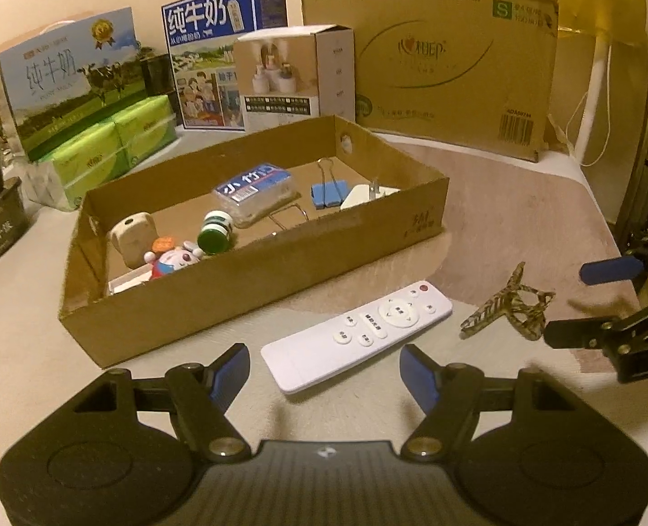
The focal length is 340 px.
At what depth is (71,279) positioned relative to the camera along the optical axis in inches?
8.26

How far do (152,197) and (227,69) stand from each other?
289 millimetres

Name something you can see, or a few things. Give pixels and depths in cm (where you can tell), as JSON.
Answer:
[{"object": "white box", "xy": [297, 78], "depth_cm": 38.7}, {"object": "bed", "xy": [27, 325]}, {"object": "large cardboard carton", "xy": [448, 58], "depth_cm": 40.0}, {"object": "white remote", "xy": [358, 329], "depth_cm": 22.1}, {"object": "open cardboard tray", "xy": [263, 271], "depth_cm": 23.6}]

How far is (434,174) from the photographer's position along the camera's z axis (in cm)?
28.9

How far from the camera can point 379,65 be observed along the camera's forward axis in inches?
17.72

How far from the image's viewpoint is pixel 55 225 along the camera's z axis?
0.38 meters

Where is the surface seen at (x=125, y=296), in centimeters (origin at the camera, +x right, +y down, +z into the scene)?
(-12.7, 2.1, 18.9)

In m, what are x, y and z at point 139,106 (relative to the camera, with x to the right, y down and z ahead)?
(-0.323, -0.274, 0.481)

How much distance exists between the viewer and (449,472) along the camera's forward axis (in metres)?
0.05

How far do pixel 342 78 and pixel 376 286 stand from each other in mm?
329

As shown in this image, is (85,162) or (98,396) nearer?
(98,396)

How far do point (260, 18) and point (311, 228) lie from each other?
40.8 centimetres

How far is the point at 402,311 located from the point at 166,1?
1568mm

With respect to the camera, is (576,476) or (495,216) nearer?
(576,476)

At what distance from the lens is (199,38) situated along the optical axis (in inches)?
18.33

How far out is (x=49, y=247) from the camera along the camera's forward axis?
0.34 m

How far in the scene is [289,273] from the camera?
0.25 meters

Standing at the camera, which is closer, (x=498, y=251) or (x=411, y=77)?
(x=498, y=251)
